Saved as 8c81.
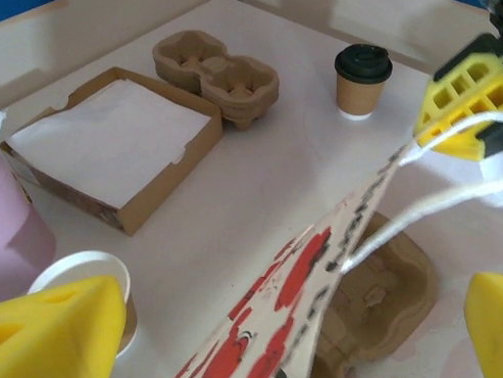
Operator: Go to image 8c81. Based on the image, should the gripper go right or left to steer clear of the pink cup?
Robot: right
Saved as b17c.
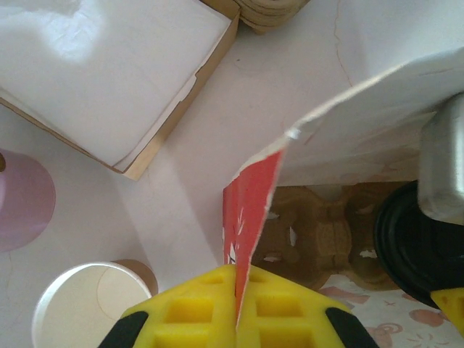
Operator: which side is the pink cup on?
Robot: left
